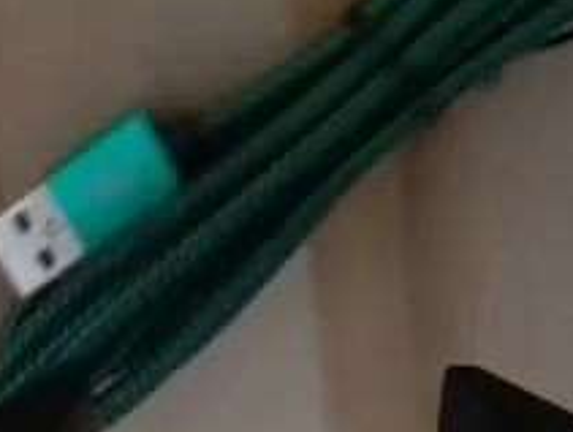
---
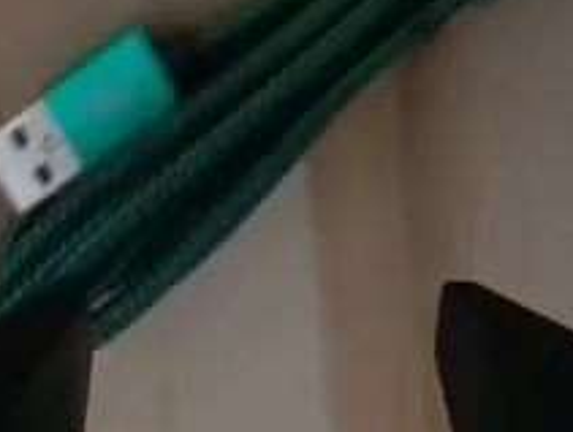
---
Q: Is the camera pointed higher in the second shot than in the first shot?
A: no
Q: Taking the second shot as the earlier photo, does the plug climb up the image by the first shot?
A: no
